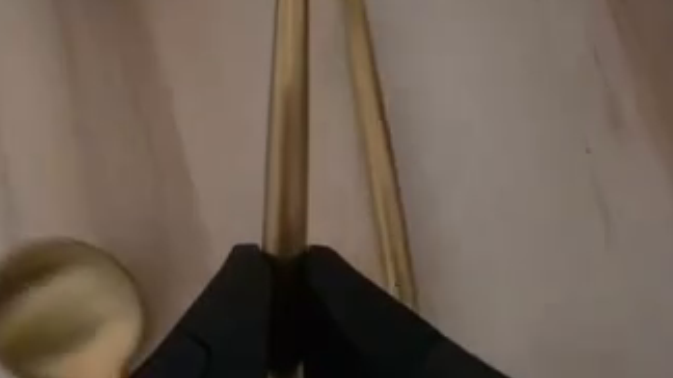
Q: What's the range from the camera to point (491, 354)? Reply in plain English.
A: About 15.6 cm from the camera.
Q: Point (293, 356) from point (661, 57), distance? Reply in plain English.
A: They're about 11.6 cm apart.
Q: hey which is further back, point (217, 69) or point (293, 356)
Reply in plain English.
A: It's point (217, 69).
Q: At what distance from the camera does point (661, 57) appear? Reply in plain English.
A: Its depth is about 16.3 cm.
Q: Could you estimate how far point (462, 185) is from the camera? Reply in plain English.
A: Close to 16.1 cm.
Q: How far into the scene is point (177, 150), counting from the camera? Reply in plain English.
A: 16.5 cm from the camera.
